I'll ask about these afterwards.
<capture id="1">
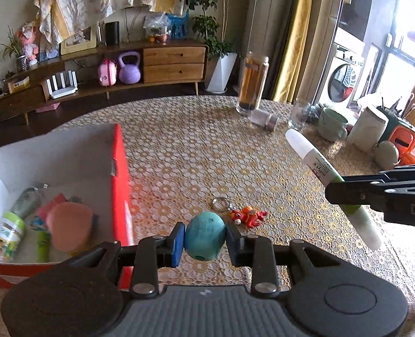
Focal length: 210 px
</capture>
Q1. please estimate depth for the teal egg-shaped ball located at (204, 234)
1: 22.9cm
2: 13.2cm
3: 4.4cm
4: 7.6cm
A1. 2

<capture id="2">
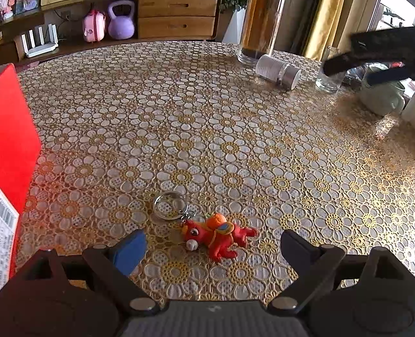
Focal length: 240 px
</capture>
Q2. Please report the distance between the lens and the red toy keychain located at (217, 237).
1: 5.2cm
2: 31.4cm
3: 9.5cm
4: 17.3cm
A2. 4

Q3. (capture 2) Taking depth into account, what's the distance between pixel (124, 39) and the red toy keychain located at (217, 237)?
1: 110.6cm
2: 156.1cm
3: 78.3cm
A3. 2

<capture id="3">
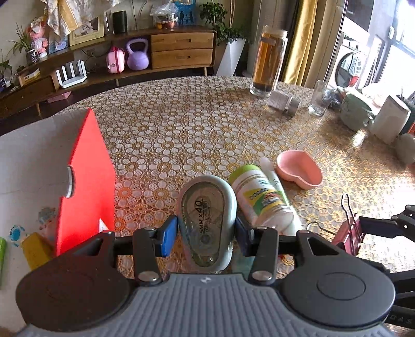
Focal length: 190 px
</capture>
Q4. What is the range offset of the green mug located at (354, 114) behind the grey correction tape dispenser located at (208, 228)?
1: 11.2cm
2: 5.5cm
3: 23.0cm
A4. 3

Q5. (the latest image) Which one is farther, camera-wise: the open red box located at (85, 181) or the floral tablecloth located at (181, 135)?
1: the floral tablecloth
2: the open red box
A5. 1

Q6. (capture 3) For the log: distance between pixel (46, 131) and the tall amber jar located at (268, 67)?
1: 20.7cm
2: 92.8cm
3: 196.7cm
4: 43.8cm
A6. 4

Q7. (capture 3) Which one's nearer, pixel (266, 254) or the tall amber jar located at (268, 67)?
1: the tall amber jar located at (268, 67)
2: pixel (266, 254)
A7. 2

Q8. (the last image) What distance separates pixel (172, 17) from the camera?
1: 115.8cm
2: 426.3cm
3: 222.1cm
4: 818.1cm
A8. 1

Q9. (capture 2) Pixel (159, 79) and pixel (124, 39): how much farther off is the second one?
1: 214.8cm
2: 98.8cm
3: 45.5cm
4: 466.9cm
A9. 2

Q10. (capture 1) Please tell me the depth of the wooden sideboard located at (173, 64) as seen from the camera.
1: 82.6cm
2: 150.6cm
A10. 2

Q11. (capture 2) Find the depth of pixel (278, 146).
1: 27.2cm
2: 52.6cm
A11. 1

